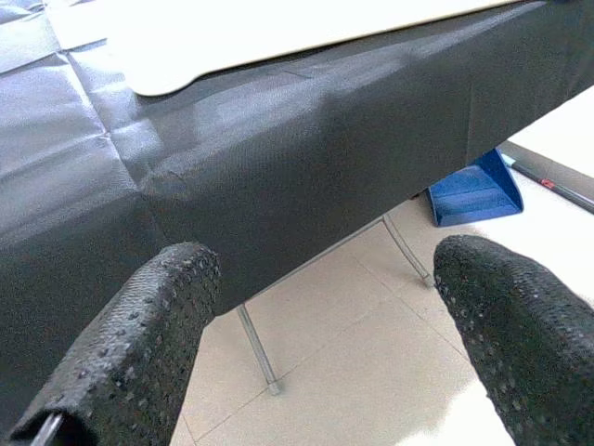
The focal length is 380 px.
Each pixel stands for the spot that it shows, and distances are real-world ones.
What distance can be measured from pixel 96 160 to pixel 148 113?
0.056 meters

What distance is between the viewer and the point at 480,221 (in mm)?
1089

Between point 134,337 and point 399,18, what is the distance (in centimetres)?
31.1

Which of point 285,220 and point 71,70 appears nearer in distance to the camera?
point 285,220

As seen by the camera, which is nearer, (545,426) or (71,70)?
(545,426)

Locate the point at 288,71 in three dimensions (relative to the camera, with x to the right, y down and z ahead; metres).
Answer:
(-0.007, -0.112, 0.282)

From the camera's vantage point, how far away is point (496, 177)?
43.03 inches

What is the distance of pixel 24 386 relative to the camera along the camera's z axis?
216mm

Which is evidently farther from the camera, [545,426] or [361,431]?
[361,431]

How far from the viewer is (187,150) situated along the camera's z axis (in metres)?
0.229

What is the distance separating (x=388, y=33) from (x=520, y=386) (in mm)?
293

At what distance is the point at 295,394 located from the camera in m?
0.836

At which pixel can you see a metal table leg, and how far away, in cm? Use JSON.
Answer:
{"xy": [255, 347], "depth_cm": 85.2}

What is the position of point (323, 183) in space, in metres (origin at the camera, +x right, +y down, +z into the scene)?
(0.018, -0.026, 0.259)

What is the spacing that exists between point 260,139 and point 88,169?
106 mm

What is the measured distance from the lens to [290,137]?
0.780 ft

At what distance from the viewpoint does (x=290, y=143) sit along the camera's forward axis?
23.8cm

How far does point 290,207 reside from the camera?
255 millimetres
